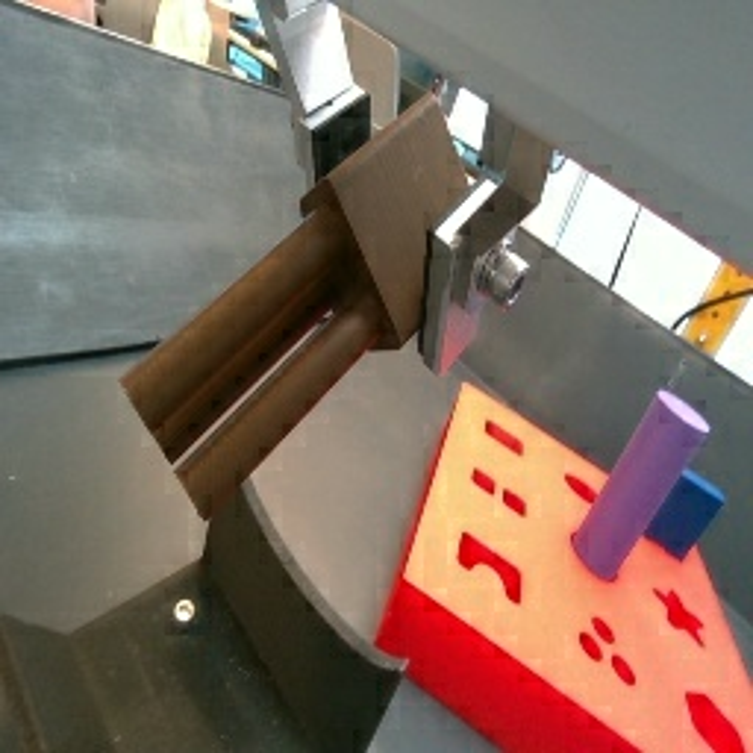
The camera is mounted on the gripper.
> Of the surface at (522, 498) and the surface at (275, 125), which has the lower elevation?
the surface at (522, 498)
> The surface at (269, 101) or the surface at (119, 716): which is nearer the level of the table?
the surface at (119, 716)
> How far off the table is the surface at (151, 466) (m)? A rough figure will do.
0.00 meters
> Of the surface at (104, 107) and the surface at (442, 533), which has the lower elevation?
the surface at (442, 533)
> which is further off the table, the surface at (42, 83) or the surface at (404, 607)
the surface at (42, 83)
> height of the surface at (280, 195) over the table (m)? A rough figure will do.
0.09 meters
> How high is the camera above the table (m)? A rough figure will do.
0.21 meters
